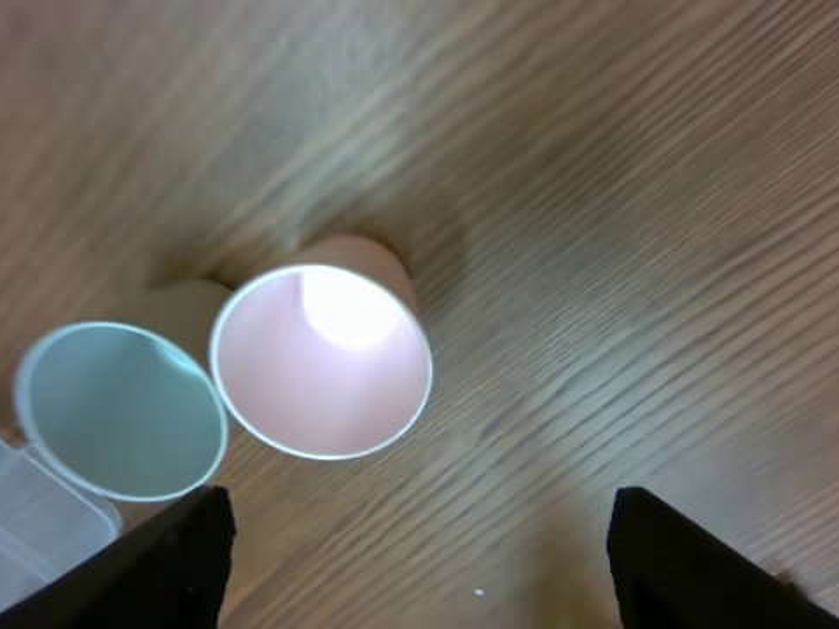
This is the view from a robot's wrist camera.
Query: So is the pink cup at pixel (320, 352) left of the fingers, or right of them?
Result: Left.
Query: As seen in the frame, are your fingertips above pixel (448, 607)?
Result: Yes.
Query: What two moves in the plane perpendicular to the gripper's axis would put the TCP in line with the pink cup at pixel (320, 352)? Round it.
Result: Left 0.04 metres / down 0.06 metres.
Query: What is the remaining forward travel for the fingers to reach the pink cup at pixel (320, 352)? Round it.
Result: 0.17 metres.
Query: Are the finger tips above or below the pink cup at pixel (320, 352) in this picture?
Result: Below.
